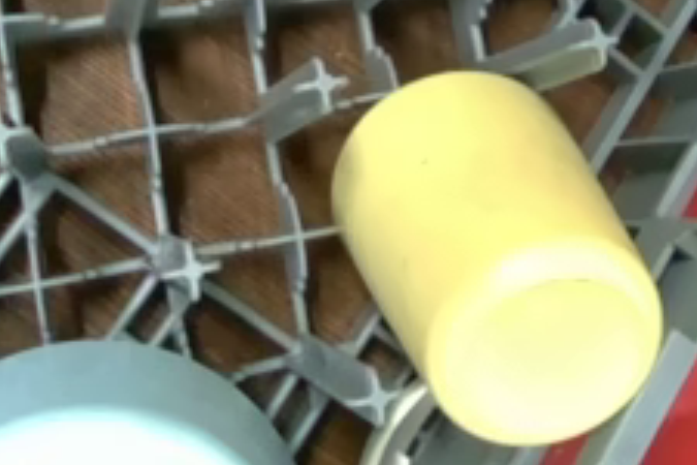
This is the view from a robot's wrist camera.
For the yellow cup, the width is 6 cm.
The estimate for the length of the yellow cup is 10 cm.
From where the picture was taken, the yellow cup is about 22 cm away.
